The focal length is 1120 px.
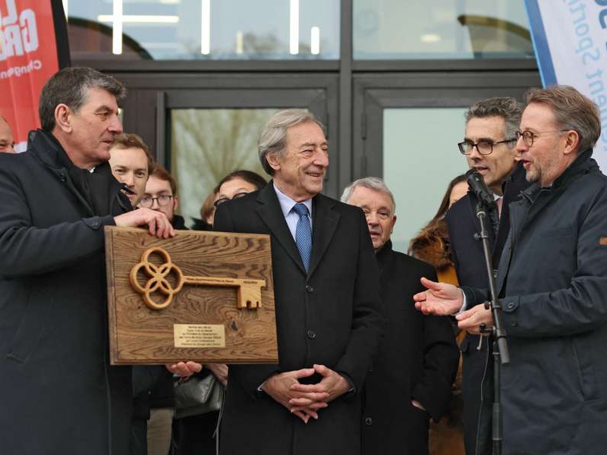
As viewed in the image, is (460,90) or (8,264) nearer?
(8,264)

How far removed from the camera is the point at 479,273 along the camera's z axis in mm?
5361

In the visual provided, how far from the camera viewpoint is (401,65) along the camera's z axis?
7.99 metres

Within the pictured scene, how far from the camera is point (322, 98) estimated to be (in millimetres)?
8031

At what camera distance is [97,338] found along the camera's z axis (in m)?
4.19

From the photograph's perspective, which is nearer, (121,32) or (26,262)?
(26,262)

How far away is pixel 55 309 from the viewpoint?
162 inches

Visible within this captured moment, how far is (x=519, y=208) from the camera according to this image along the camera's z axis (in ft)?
15.4

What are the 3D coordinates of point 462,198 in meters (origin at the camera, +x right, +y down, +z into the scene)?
(0.81, -0.15, 5.72)

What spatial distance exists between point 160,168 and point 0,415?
104 inches

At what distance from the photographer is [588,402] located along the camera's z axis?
4243mm

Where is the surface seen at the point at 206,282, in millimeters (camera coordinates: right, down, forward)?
(-368, 209, 4267)

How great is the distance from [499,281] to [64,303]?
179cm

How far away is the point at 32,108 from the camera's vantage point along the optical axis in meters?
6.88

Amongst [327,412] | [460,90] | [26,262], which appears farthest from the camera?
[460,90]

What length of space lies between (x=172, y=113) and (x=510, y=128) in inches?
128

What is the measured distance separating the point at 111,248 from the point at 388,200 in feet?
7.46

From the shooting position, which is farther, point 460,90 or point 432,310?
point 460,90

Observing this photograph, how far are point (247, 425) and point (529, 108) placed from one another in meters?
1.78

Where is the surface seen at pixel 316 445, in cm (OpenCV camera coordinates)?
(5, 90, 463)

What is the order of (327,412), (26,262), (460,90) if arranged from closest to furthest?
(26,262) < (327,412) < (460,90)

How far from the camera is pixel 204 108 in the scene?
26.6 ft

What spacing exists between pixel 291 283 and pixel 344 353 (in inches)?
14.6
